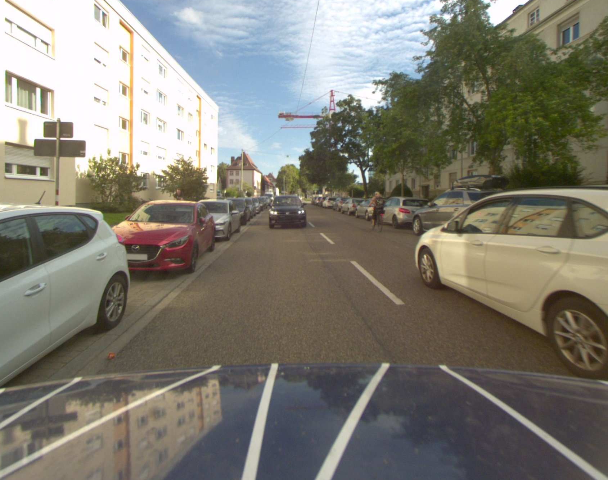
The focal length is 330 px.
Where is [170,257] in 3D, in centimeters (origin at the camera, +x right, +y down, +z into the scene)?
(-246, 32, 589)

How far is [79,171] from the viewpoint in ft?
61.8

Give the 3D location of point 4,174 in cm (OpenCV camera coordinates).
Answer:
(-1152, -248, 1139)

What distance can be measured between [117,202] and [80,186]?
236 cm

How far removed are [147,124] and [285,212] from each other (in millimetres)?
19393

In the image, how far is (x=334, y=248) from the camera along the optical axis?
10217 mm

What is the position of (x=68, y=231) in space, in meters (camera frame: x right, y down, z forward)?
(-2.42, -0.08, 3.18)

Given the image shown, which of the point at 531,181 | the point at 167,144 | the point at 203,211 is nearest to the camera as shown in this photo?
the point at 203,211

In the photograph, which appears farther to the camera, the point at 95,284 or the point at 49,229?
the point at 95,284

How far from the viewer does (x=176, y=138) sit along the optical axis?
33.5 meters

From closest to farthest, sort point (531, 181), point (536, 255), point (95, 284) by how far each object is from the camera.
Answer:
1. point (95, 284)
2. point (536, 255)
3. point (531, 181)

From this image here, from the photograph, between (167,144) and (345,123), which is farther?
(345,123)

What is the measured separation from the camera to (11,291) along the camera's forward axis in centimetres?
247

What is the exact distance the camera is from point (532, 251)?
373 centimetres

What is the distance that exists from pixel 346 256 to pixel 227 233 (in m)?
4.41

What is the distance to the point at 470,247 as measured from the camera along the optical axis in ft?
14.3

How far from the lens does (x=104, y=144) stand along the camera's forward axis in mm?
21258

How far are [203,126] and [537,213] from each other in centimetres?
4560

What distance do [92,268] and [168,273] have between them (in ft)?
8.37

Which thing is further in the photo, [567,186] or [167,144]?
[167,144]

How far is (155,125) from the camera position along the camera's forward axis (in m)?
28.5

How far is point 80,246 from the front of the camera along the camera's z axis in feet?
10.9

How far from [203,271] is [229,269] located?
1.89 ft
